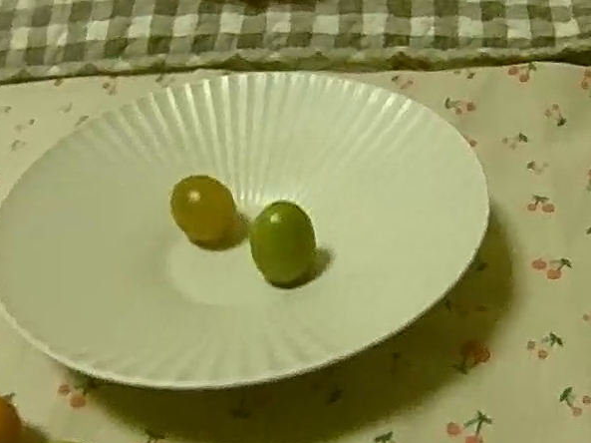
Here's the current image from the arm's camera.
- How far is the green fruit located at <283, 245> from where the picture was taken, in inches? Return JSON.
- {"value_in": 12.2}
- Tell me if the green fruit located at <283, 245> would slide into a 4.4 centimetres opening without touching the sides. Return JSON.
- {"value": true}
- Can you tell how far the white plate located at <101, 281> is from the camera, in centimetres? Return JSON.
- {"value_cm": 31.2}
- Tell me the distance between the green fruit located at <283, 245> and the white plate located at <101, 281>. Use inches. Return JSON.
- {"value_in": 3.1}
